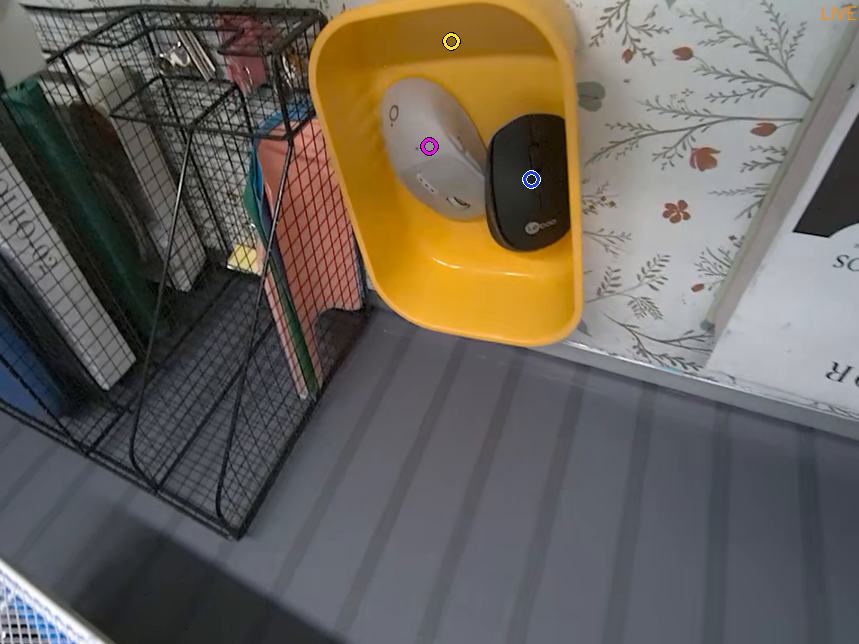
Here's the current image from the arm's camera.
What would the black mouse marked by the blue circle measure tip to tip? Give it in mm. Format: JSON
{"estimate_mm": 87}

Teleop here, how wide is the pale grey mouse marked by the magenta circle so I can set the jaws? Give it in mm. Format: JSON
{"estimate_mm": 62}

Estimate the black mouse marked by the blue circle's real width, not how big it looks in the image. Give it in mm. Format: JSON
{"estimate_mm": 53}

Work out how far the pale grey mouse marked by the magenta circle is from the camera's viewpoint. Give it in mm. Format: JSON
{"estimate_mm": 372}

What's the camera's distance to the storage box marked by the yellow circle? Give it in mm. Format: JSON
{"estimate_mm": 356}

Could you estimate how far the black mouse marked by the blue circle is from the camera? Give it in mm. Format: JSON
{"estimate_mm": 348}

